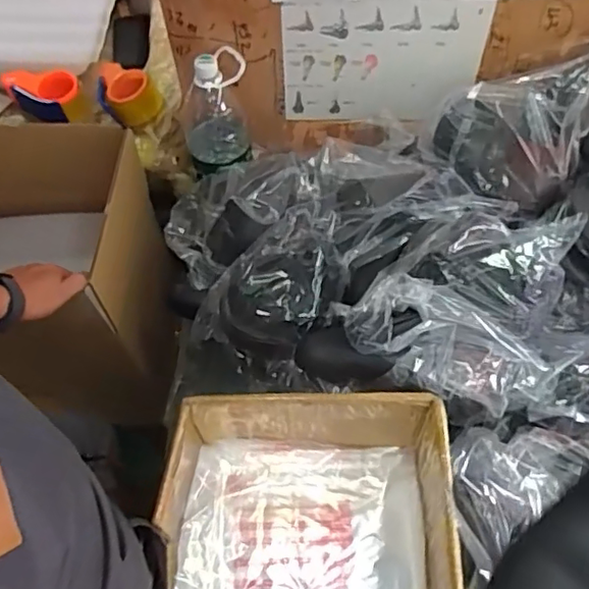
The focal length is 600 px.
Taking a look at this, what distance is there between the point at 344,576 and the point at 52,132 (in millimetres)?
773

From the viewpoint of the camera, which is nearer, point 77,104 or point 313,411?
point 313,411

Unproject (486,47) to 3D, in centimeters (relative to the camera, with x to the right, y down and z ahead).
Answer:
(26.6, -34.3, 85.0)

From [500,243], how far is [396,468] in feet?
1.03

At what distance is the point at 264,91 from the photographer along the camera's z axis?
3.038ft

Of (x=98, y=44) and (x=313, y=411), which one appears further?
(x=98, y=44)

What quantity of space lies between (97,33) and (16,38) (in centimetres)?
15.4

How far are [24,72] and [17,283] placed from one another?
0.58 metres

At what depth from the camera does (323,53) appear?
873 mm

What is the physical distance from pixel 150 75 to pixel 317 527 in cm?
85.4

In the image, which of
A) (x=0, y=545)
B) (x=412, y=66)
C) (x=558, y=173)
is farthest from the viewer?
(x=412, y=66)

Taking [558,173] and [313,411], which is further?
[558,173]

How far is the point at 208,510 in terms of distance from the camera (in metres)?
0.74

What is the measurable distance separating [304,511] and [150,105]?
0.74 m

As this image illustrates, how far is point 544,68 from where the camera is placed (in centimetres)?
82.7

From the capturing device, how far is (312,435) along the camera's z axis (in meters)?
0.76

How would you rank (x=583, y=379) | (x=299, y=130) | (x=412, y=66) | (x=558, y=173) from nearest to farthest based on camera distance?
(x=583, y=379) → (x=558, y=173) → (x=412, y=66) → (x=299, y=130)

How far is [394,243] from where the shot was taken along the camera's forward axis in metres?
0.80

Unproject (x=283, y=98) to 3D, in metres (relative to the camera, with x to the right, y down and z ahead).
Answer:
(-0.017, -0.304, 0.938)

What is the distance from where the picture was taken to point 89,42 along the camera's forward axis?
1136 millimetres

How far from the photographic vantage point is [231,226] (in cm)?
79.3

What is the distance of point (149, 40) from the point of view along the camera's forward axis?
1.20 m

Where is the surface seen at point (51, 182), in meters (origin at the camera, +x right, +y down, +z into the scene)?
(-0.394, -0.180, 0.964)
